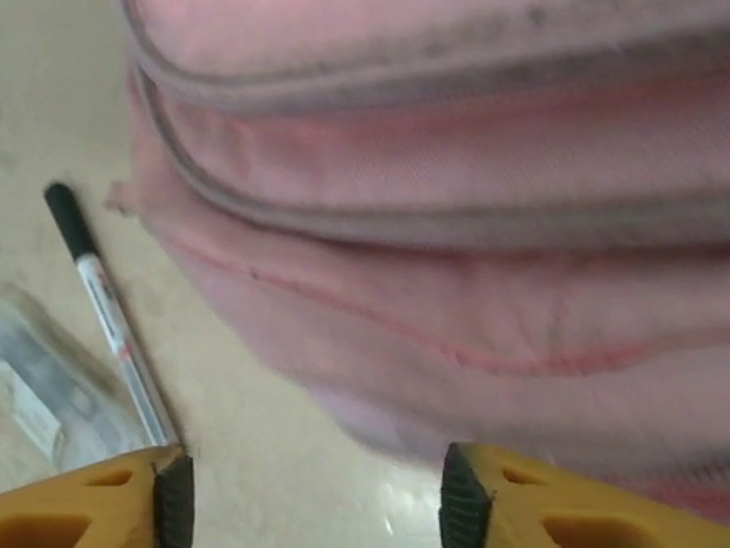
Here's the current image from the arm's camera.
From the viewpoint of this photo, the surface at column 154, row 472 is 79 mm away.
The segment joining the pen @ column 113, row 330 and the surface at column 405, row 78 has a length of 207 mm.
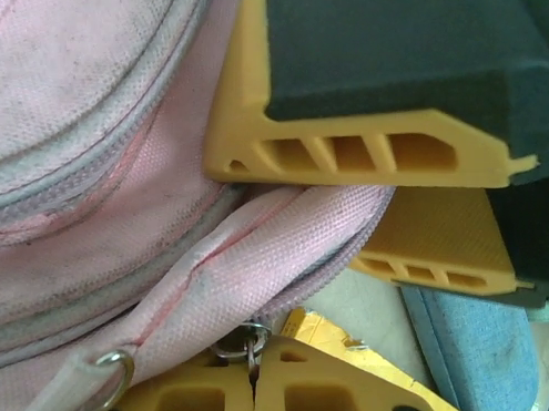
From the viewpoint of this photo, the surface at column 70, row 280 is 82 mm away.
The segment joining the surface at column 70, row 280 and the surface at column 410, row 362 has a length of 214 mm.
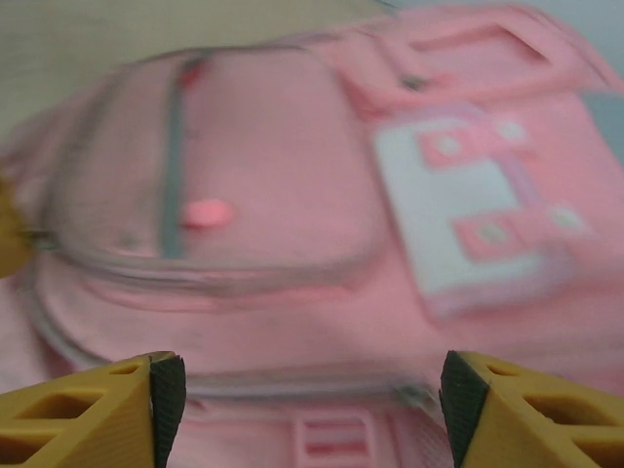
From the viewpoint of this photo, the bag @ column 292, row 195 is 200 mm away.
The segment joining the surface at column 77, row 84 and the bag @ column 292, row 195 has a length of 319 mm.
